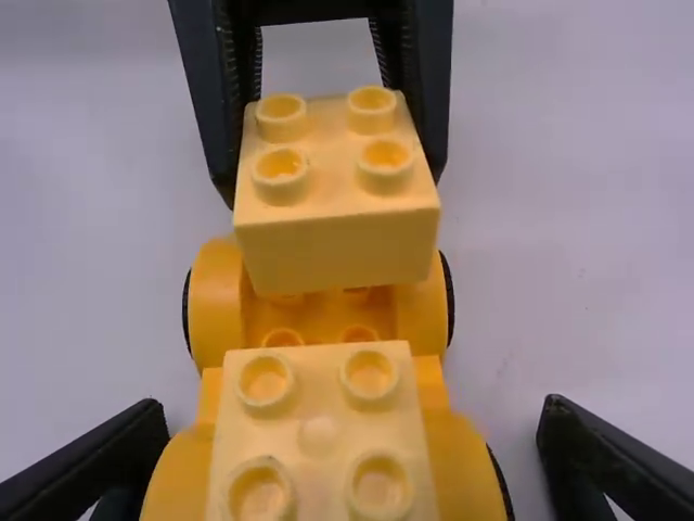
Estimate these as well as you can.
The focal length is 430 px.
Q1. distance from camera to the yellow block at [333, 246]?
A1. About 7.0 centimeters.

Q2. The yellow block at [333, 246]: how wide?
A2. About 3.2 centimeters.

